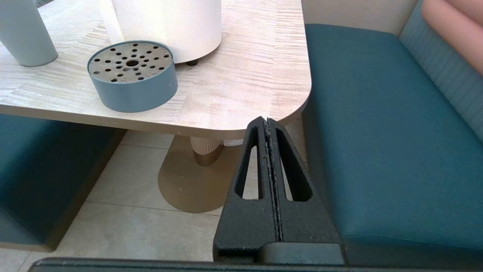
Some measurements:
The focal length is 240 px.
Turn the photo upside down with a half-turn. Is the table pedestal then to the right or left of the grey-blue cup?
left
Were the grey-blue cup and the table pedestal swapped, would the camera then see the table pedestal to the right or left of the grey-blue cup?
left
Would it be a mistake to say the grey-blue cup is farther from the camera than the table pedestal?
yes
